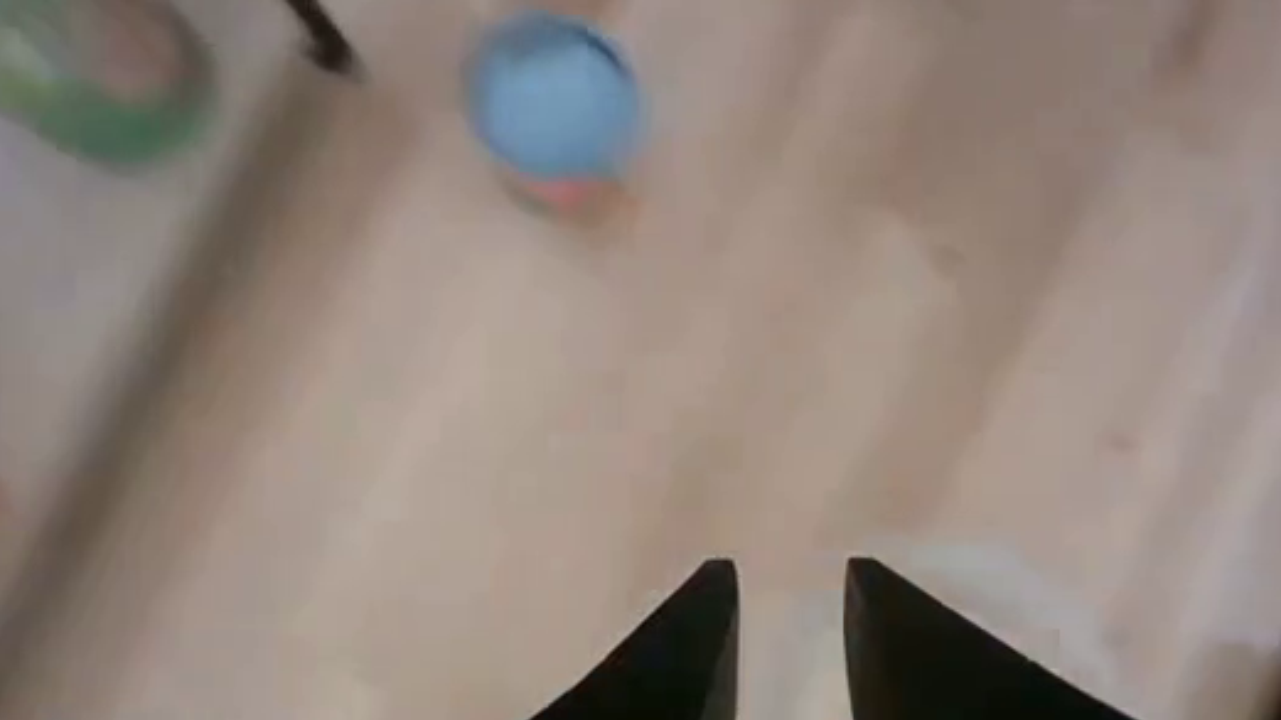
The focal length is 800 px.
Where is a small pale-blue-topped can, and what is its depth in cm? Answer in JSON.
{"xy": [549, 77], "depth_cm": 30.3}
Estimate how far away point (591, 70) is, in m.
0.303
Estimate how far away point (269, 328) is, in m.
0.340
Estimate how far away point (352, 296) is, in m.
0.343
